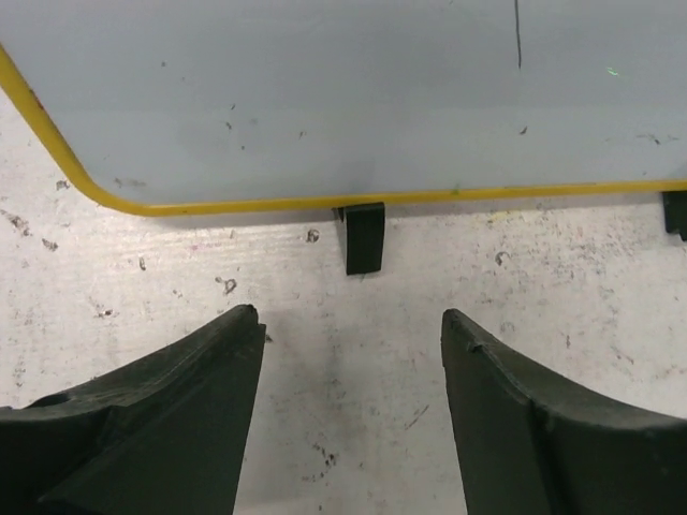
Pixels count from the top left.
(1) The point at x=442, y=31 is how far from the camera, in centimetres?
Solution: I'd say 10.5 centimetres.
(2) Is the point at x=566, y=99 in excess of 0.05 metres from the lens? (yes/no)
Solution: yes
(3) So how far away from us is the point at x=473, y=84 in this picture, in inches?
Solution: Roughly 4.7 inches.
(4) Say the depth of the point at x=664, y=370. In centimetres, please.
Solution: I'd say 19.2 centimetres.
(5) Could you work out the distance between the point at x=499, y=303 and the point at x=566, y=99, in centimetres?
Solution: Straight line: 8.7 centimetres.
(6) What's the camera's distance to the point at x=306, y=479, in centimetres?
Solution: 17.8 centimetres.
